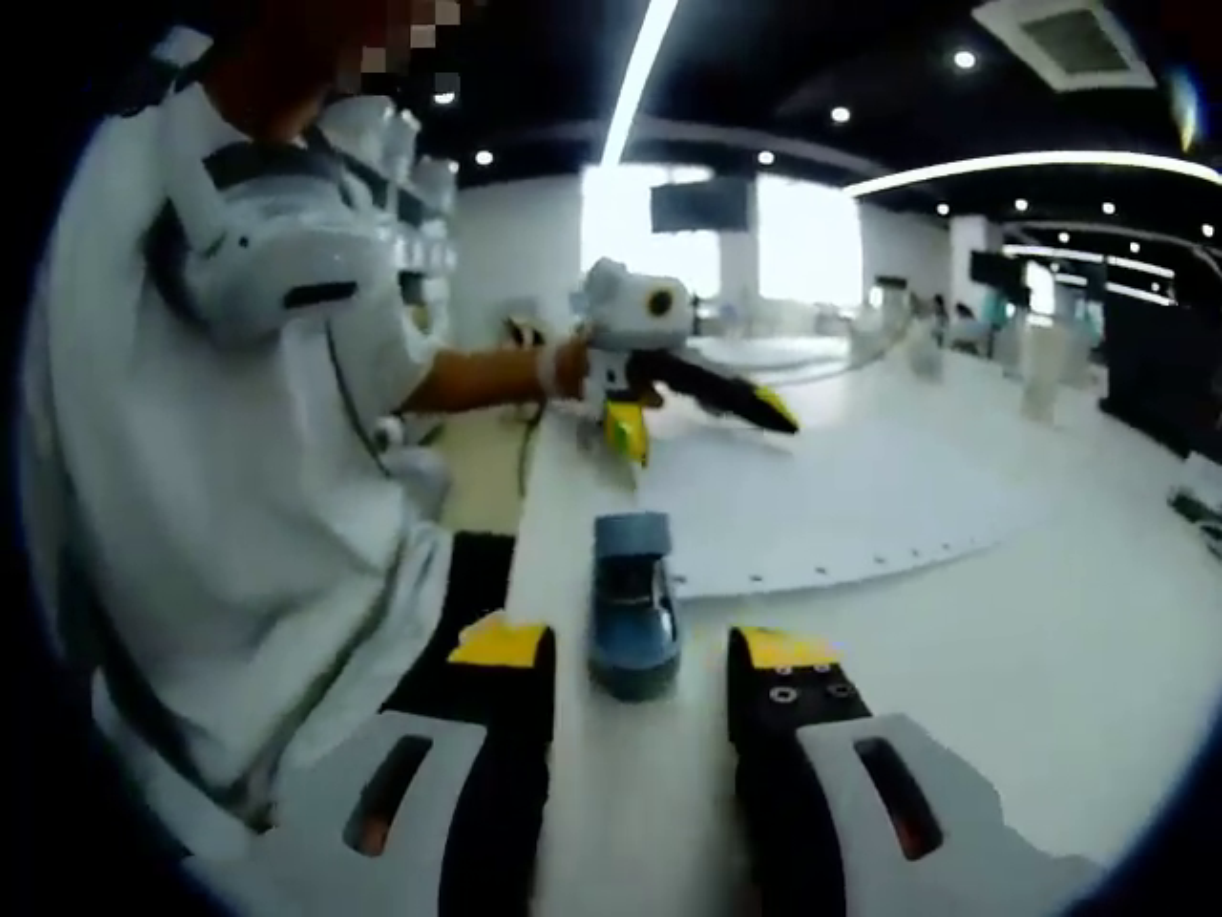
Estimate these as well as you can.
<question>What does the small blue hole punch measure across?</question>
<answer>2.4 cm</answer>
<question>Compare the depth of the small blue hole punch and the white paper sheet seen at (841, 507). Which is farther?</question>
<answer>the white paper sheet</answer>
